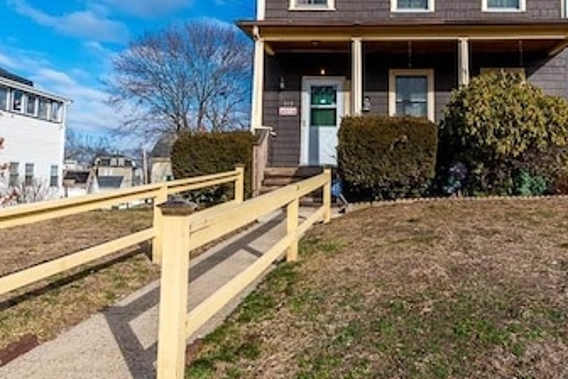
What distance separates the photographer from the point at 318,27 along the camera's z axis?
11.4m

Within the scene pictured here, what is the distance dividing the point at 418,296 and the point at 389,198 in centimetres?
575

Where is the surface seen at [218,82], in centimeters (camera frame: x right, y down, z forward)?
(-410, -701, 3530)

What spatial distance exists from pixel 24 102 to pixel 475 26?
20.6 m

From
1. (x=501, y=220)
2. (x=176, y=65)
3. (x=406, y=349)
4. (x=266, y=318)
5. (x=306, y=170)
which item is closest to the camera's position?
(x=406, y=349)

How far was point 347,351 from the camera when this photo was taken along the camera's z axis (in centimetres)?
339

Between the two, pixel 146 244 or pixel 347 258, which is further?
pixel 146 244

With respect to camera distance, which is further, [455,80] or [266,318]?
[455,80]

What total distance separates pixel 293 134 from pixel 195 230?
10.7 metres

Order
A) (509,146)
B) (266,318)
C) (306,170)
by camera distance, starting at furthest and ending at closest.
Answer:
1. (306,170)
2. (509,146)
3. (266,318)

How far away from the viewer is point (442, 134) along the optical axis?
9904 mm

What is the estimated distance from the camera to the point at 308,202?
35.0 ft

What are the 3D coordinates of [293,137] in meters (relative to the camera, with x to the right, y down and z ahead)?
(0.26, -1.30, 13.39)

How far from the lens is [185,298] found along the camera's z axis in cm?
271

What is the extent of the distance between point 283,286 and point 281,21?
27.6 ft

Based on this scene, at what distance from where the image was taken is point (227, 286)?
3.44 meters

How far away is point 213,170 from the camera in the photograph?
34.5 feet

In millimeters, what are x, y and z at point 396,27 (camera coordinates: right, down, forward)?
(2438, -3500, 11255)

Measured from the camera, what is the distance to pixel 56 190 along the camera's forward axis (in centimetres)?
2678

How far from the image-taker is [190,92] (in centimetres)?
3570

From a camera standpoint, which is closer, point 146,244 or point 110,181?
point 146,244

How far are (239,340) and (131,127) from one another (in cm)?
3483

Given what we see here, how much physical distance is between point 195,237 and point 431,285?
2286mm
